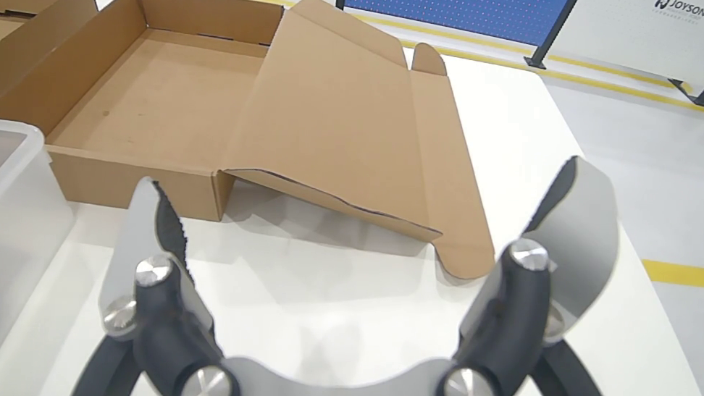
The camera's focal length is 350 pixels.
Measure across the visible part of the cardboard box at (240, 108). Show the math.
Actual span ≈ 48.0 cm
Opposite edges: (34, 67), (467, 153)
Span in pixels = √((467 − 34)² + (153 − 67)²) = 441 px
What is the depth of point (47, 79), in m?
0.34
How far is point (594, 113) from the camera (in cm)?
208.1
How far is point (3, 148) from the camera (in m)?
0.25
